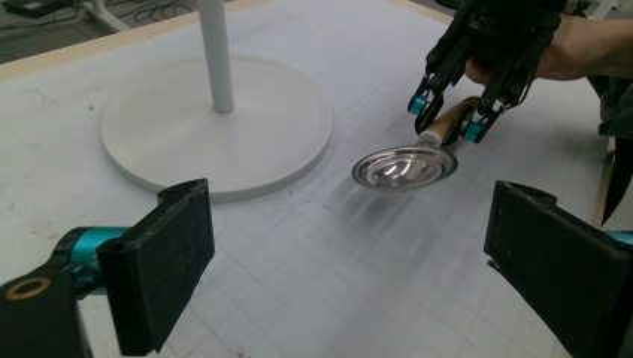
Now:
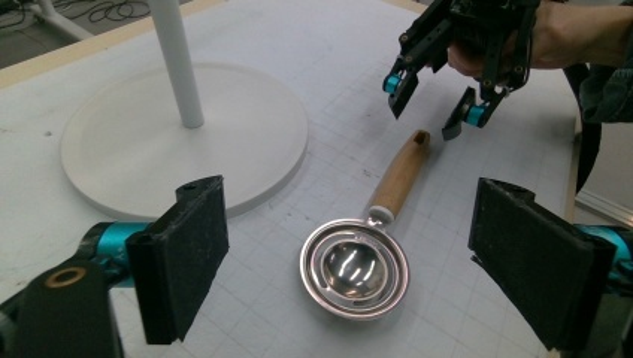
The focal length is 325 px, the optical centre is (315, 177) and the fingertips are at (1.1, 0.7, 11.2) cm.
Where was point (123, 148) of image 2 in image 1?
[157, 126]
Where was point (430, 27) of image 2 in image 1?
[453, 45]
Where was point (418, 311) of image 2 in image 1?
[428, 306]
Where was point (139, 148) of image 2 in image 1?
[172, 127]
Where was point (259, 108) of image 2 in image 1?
[287, 100]
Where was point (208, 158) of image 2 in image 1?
[234, 142]
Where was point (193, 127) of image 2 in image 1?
[223, 113]
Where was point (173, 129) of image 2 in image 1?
[205, 112]
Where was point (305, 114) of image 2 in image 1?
[331, 110]
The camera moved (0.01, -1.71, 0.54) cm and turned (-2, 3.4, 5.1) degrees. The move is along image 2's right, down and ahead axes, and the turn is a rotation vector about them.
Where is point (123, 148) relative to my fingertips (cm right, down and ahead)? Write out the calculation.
Match in image 1: (157, 126)
Lens distortion: small
Corrected for the turn = (157, 126) rotated by (2, -3.4, -5.1) degrees = (127, 128)
Disparity in y = 128 - 148 = -20 px
Pixels from centre = 128 - 177 = -49 px
Depth = (focal length * move down - pixels from centre * move ahead) / disparity = (325 * (-1.71) - (-49) * 0.54) / (-20) = (-555.75 - (-26.46)) / (-20) = -529.29 / (-20) = 26.5 cm
Right of the camera = (x - centre x) * depth / focal length = (123 - 315) * 26.5 / 325 = -15.7 cm
Down from the camera = (y - centre y) * depth / focal length = (148 - 177) * 26.5 / 325 = -2.4 cm
From the fingertips = (right, down, depth) - fingertips = (-15.7, -2.4, 26.5) - (1.1, 0.7, 11.2) = (-16.8, -3.1, 15.3) cm
Would closing now pinch that exact spot? no
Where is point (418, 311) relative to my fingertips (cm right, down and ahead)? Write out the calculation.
Match in image 1: (428, 306)
Lens distortion: small
Corrected for the turn = (428, 306) rotated by (2, -3.4, -5.1) degrees = (416, 281)
Disparity in y = 281 - 311 = -30 px
Pixels from centre = 281 - 177 = 104 px
Depth = (focal length * move down - pixels from centre * move ahead) / disparity = (325 * (-1.71) - 104 * 0.54) / (-30) = (-555.75 - 56.16) / (-30) = -611.91 / (-30) = 20.4 cm
Right of the camera = (x - centre x) * depth / focal length = (418 - 315) * 20.4 / 325 = 6.5 cm
Down from the camera = (y - centre y) * depth / focal length = (311 - 177) * 20.4 / 325 = 8.4 cm
From the fingertips = (right, down, depth) - fingertips = (6.5, 8.4, 20.4) - (1.1, 0.7, 11.2) = (5.4, 7.7, 9.2) cm
Would closing now pinch that exact spot? no
